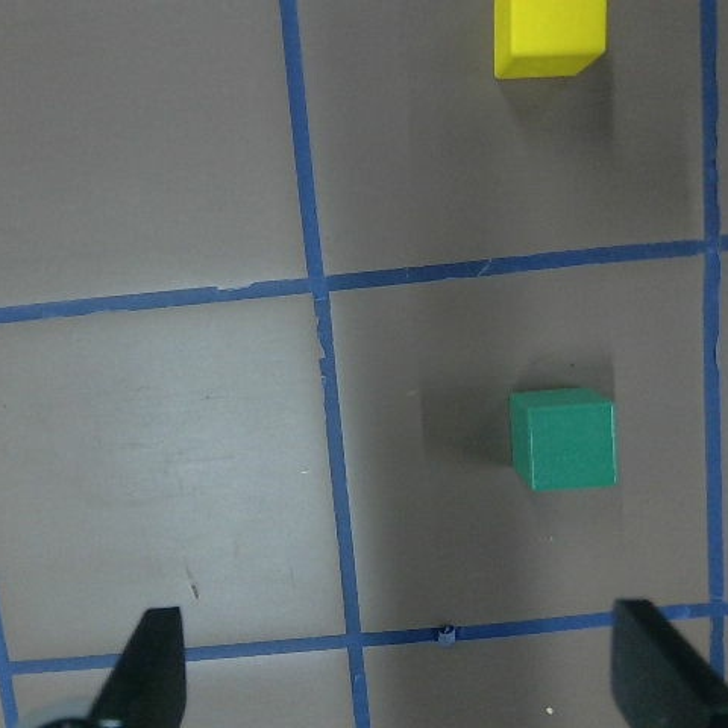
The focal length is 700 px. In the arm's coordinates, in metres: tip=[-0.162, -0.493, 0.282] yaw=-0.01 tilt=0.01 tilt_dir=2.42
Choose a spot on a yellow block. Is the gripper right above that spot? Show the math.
Yellow block: at (548, 38)
Going straight down, the gripper lands at: (365, 410)
Gap right in the picture ≈ 0.096 m
Gap up in the picture ≈ 0.204 m
Picture right, in the arm's axes = (cos(yaw), sin(yaw)) = (cos(-0.01), sin(-0.01)) = (1.000, -0.010)
Picture up, in the arm's axes = (-sin(yaw), cos(yaw)) = (0.010, 1.000)
Move = gap right · picture right + gap up · picture up = 0.096 · (1.000, -0.010) + 0.204 · (0.010, 1.000) = (0.098, 0.203) m
Goal = tip + move = (-0.162, -0.493) + (0.098, 0.203) = (-0.064, -0.290) m
Distance to move = √(0.098² + 0.203²) = 0.225 m
Lined up (within 0.02 m)? 0.225 ≥ 0.02, so no
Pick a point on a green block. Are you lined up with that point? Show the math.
Green block: at (564, 428)
Going straight down, the gripper lands at: (365, 410)
Gap right in the picture ≈ 0.111 m
Gap up in the picture ≈ -0.005 m
Picture right, in the arm's axes = (cos(yaw), sin(yaw)) = (cos(-0.01), sin(-0.01)) = (1.000, -0.010)
Picture up, in the arm's axes = (-sin(yaw), cos(yaw)) = (0.010, 1.000)
Move = gap right · picture right + gap up · picture up = 0.111 · (1.000, -0.010) + (-0.005) · (0.010, 1.000) = (0.111, -0.006) m
Goal = tip + move = (-0.162, -0.493) + (0.111, -0.006) = (-0.051, -0.499) m
Distance to move = √(0.111² + (-0.006)²) = 0.111 m
Lined up (within 0.02 m)? 0.111 ≥ 0.02, so no
